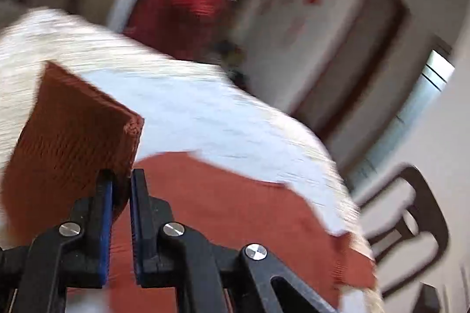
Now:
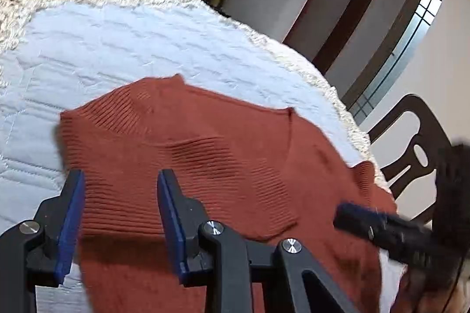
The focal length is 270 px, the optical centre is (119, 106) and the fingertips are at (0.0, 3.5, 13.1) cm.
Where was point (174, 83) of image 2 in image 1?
[188, 157]
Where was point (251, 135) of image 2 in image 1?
[248, 205]
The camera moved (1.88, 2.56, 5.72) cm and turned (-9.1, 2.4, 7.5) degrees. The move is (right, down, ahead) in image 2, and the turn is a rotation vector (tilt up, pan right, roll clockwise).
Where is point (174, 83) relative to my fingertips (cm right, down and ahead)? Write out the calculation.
Same point in image 1: (188, 157)
Lens distortion: too large to triangulate
Depth by eye ≈ 28.2 cm
Right of the camera ≈ 5.9 cm
Down from the camera ≈ -2.4 cm
Offset = (right, down, depth) − fingertips = (5.9, -2.4, 28.2) − (0.0, 3.5, 13.1) = (5.9, -5.9, 15.1) cm
Would closing now pinch that exact spot? no
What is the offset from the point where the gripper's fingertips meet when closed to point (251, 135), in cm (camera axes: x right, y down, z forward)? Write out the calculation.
Same point in image 1: (248, 205)
Lens distortion: too large to triangulate
Depth by eye ≈ 27.2 cm
Right of the camera ≈ 14.6 cm
Down from the camera ≈ 3.3 cm
Offset = (right, down, depth) − fingertips = (14.6, 3.3, 27.2) − (0.0, 3.5, 13.1) = (14.6, -0.2, 14.1) cm
Would closing now pinch that exact spot? no
